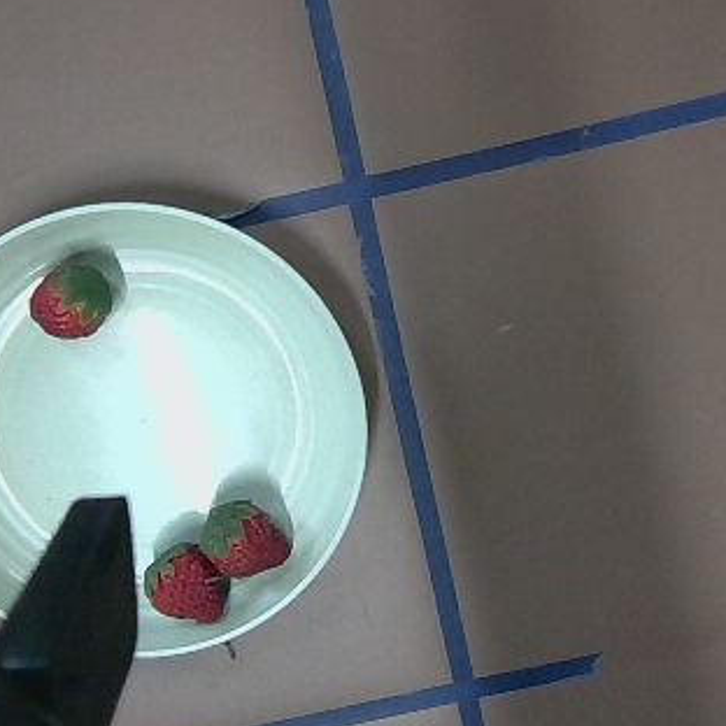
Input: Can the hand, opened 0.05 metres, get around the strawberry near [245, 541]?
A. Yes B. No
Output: A
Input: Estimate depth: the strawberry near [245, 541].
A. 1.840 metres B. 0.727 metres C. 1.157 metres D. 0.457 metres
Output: D
